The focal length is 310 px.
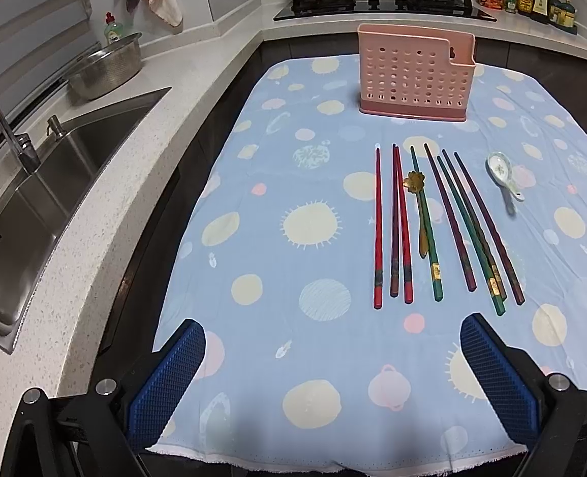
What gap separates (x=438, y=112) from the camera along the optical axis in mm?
444

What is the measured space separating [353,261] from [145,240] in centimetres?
26.2

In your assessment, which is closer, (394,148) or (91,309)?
(91,309)

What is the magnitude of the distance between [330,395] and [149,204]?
31.4cm

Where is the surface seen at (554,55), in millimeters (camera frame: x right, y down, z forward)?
(859, -621, 634)

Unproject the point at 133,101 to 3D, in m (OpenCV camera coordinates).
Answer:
(-0.372, -0.302, 0.594)

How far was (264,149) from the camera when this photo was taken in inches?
17.83

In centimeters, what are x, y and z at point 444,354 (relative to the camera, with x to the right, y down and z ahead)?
(12.9, 10.4, 23.7)

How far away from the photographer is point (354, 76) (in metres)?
0.571

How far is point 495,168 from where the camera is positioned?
357 millimetres

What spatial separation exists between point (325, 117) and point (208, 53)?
1.500 ft

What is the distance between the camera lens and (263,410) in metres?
0.238

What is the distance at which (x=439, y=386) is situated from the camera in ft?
0.724

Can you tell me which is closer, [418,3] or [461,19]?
[461,19]

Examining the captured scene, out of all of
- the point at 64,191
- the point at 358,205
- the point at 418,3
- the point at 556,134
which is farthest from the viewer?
the point at 418,3

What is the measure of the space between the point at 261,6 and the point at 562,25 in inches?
52.44

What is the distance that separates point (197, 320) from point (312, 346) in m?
0.122

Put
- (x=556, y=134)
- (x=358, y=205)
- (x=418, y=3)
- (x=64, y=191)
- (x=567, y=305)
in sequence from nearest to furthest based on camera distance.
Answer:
(x=567, y=305) < (x=358, y=205) < (x=556, y=134) < (x=64, y=191) < (x=418, y=3)

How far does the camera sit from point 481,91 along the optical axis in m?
0.497

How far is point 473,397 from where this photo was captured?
0.676 feet

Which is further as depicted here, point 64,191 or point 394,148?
point 64,191

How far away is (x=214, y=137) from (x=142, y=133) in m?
0.168

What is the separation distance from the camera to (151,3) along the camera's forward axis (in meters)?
0.677
